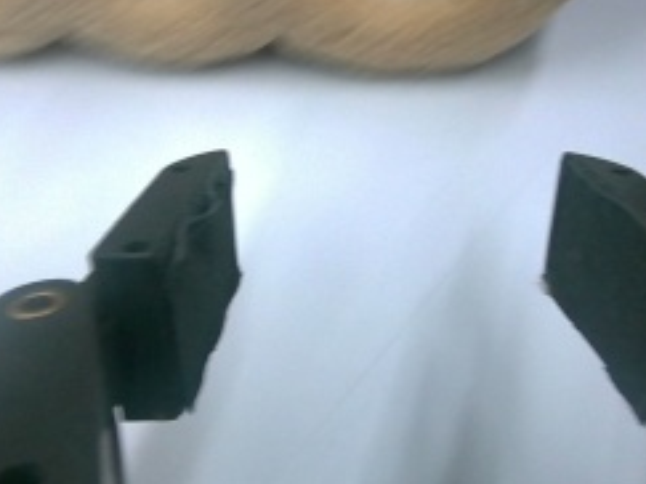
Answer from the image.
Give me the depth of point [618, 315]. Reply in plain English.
It's roughly 8.7 cm from the lens.
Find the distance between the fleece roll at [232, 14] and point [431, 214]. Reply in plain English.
Close to 9.9 cm.
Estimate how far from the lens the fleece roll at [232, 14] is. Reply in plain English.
20.0 cm or so.
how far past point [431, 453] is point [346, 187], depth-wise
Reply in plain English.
About 4.7 cm.
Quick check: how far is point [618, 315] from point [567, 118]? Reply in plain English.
It's about 11.6 cm.
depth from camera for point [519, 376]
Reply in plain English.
About 14.3 cm from the camera.
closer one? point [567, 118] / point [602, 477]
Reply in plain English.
Pretty sure it's point [602, 477].
